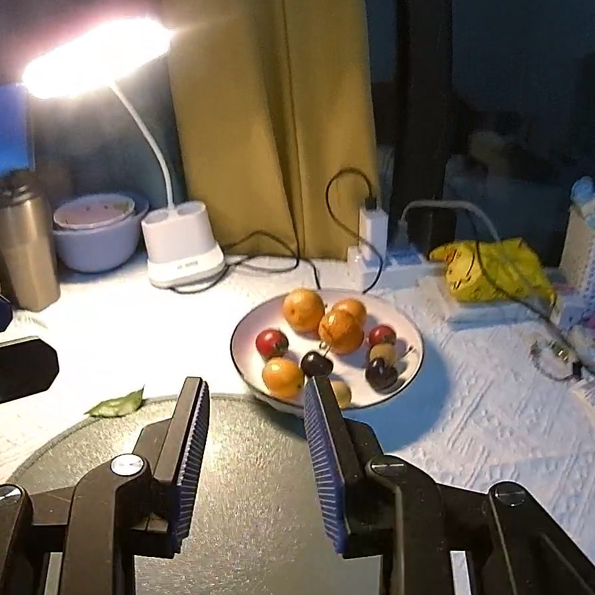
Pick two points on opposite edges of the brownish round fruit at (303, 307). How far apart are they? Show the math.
Real span ~ 4.4 cm
Endpoints: (303, 288), (303, 333)
Span in the image = 333 - 288 = 45 px
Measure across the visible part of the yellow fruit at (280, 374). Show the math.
Real span ~ 3.7 cm
Endpoints: (271, 360), (295, 396)
Span in the image = sqrt((295 - 271)**2 + (396 - 360)**2) = 43 px
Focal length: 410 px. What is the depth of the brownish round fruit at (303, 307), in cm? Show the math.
Depth = focal length * real span / span in the image = 410 * 4.4 / 45 = 40.1 cm
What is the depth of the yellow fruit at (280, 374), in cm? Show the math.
Depth = focal length * real span / span in the image = 410 * 3.7 / 43 = 35.3 cm
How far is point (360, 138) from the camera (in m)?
0.456
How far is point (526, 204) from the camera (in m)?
0.562
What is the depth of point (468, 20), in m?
0.422
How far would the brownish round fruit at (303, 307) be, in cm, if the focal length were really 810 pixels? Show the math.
Depth = focal length * real span / span in the image = 810 * 4.4 / 45 = 79.2 cm
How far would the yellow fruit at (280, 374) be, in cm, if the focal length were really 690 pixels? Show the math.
Depth = focal length * real span / span in the image = 690 * 3.7 / 43 = 59.4 cm
